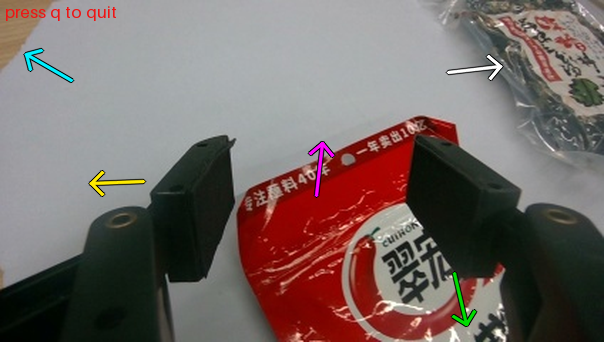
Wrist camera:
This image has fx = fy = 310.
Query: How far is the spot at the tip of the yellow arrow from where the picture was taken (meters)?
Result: 0.157
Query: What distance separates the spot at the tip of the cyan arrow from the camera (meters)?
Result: 0.193
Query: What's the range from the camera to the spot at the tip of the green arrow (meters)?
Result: 0.147
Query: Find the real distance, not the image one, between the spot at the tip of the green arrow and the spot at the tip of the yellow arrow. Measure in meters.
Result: 0.198
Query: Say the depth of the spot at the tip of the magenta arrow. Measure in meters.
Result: 0.192
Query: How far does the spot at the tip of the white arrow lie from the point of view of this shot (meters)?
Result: 0.237
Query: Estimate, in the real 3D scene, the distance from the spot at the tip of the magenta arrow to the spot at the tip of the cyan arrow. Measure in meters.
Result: 0.194
